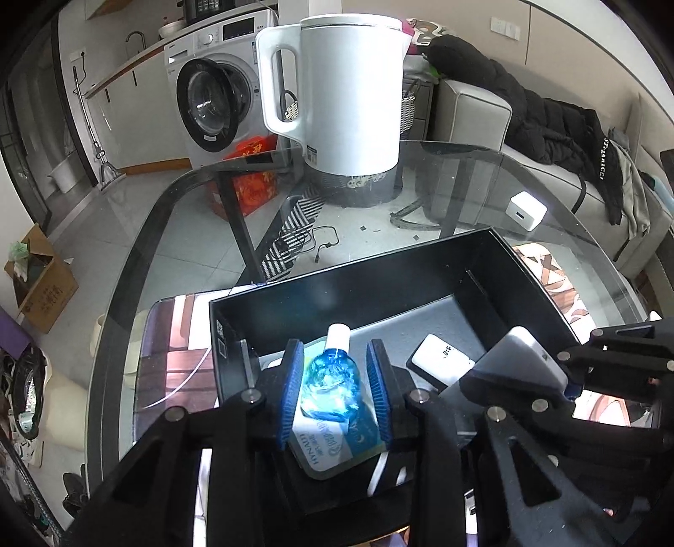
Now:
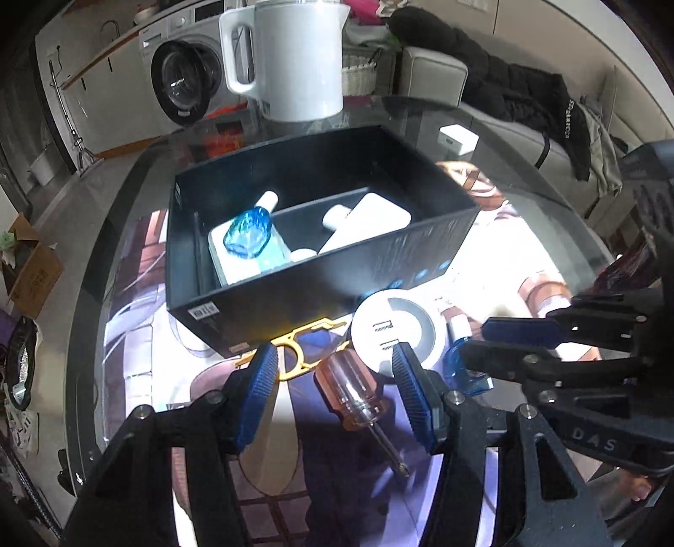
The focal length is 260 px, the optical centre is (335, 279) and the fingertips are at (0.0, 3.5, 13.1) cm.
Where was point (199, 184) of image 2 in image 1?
[249, 312]
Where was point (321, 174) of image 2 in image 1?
[401, 290]
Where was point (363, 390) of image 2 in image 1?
out of view
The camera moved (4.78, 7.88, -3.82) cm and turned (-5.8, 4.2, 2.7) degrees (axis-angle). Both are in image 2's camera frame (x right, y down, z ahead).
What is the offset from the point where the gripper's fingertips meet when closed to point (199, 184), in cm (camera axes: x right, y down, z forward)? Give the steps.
Match in image 1: (249, 312)
Lens distortion: too large to triangulate
Depth by eye ≈ 16.7 cm
Right of the camera ≈ -10.3 cm
Down from the camera ≈ -7.2 cm
Offset = (right, down, depth) - fingertips = (-10.3, -7.2, 16.7) - (0.0, 3.5, 13.1) = (-10.3, -10.7, 3.6) cm
Between the fingers? no
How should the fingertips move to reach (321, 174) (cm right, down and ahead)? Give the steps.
Match in image 1: (401, 290)
Lens distortion: too large to triangulate
Depth by eye ≈ 21.1 cm
Right of the camera ≈ -1.2 cm
Down from the camera ≈ -9.1 cm
Offset = (right, down, depth) - fingertips = (-1.2, -9.1, 21.1) - (0.0, 3.5, 13.1) = (-1.2, -12.6, 8.0) cm
Between the fingers? no
